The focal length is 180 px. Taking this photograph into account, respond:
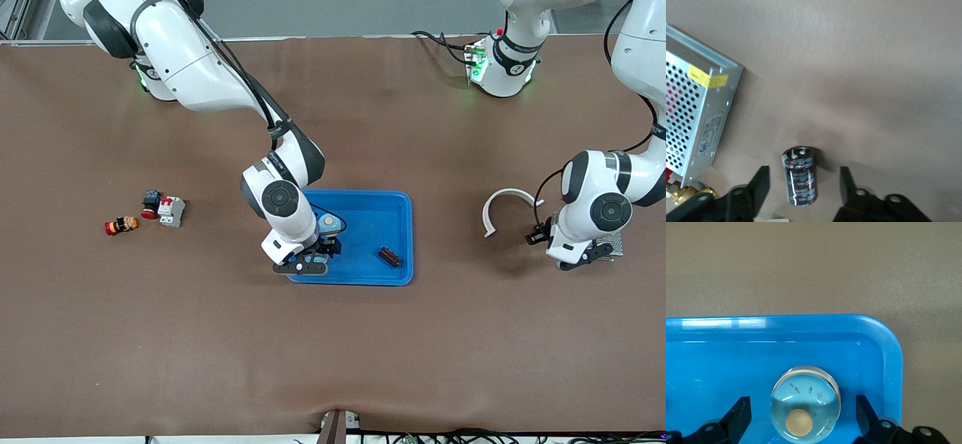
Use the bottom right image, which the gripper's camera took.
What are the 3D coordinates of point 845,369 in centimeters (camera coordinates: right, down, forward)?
(2.8, 3.3, 16.4)

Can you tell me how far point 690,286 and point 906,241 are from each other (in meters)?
0.207

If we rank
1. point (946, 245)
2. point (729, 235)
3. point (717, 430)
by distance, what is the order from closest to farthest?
point (717, 430), point (946, 245), point (729, 235)

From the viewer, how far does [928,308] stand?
0.154 m

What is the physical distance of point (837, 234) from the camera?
157mm

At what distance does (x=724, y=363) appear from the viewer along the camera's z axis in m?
0.178

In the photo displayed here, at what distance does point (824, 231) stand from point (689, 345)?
0.172 metres

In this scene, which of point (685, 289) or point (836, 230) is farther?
point (685, 289)

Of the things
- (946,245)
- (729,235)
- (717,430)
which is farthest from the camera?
(729,235)

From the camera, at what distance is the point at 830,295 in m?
0.163

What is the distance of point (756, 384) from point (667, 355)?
10.0 centimetres

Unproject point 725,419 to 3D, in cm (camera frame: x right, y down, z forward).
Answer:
(-5.8, 5.5, 11.5)

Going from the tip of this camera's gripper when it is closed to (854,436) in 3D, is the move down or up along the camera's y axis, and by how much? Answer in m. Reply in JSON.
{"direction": "down", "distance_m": 0.038}

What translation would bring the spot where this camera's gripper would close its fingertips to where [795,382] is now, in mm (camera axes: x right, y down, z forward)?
(-4, -21, -23)

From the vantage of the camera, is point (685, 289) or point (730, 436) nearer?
point (730, 436)

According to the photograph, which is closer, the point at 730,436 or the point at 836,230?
the point at 730,436

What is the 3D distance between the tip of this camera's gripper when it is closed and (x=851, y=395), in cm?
4.5

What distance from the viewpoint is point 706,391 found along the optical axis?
0.603ft

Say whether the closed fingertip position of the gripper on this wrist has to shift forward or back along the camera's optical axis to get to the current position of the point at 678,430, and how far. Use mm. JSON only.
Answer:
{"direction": "forward", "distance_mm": 27}

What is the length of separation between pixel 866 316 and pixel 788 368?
8.8 cm

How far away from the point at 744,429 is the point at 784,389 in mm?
42

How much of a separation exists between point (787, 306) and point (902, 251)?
0.365 ft

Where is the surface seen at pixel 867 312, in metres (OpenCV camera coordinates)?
(0.047, -0.020, 0.160)

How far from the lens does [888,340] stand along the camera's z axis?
0.129 metres

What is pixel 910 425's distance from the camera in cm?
16.5

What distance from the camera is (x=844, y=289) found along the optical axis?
16.1 centimetres

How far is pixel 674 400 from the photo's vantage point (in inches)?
7.43
